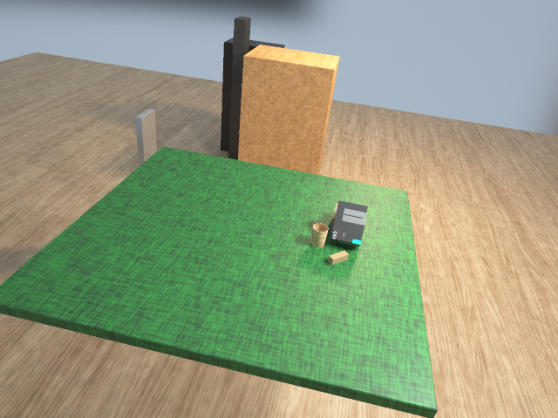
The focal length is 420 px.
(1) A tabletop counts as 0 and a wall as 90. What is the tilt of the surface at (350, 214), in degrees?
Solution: 48°
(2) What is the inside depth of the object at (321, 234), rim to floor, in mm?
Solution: 54 millimetres
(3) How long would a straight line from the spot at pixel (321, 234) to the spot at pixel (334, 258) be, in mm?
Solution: 78 millimetres
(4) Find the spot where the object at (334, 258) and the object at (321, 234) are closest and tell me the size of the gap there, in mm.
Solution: 55 millimetres
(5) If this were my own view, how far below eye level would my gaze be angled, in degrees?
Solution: 31°
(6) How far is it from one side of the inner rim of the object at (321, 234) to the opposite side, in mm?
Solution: 41 millimetres
